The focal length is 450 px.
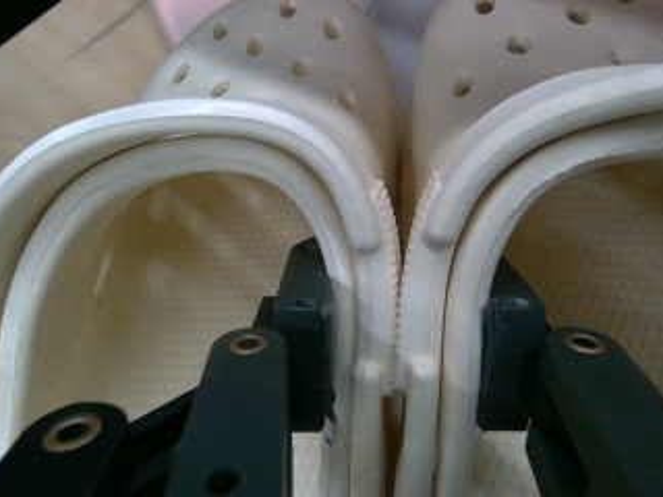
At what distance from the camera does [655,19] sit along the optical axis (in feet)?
0.31

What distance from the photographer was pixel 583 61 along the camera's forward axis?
0.09 m

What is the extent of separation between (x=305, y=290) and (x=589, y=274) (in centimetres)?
9.8

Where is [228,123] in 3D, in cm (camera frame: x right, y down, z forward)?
(-1.8, -2.2, 8.1)

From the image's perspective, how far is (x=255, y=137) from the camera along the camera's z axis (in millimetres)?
84

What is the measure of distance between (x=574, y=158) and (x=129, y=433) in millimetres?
80

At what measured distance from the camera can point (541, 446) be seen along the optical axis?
0.232 ft

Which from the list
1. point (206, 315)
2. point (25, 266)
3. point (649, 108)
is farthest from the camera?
point (206, 315)

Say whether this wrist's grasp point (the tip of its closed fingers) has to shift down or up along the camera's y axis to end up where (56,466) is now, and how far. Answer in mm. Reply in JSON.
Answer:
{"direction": "down", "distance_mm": 17}

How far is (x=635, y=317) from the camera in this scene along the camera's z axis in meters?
0.12

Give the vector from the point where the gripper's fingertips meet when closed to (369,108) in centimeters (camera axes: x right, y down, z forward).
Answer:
(-0.4, -4.6, 1.0)

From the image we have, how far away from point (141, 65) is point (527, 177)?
0.31 m

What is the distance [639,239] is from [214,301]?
5.67 inches

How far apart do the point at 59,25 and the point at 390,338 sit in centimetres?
39.9

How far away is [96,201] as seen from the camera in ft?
0.31

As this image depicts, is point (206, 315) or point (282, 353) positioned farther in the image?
point (206, 315)

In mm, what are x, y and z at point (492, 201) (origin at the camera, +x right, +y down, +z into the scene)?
(28, -8, 76)

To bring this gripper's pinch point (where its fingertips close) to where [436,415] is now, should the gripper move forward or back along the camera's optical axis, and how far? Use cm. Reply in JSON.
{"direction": "back", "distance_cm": 2.9}

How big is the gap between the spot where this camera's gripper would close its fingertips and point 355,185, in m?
0.04

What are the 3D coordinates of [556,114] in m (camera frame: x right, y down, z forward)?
(0.036, -0.021, 0.070)

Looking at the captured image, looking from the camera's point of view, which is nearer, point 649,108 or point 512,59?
point 649,108

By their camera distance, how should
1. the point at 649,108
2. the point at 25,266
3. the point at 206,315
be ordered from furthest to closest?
the point at 206,315 → the point at 25,266 → the point at 649,108

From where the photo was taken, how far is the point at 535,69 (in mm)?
96

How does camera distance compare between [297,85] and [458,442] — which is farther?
[297,85]

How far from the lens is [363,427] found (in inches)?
3.38

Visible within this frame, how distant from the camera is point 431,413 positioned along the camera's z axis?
0.270 feet

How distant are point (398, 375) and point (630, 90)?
0.06 m
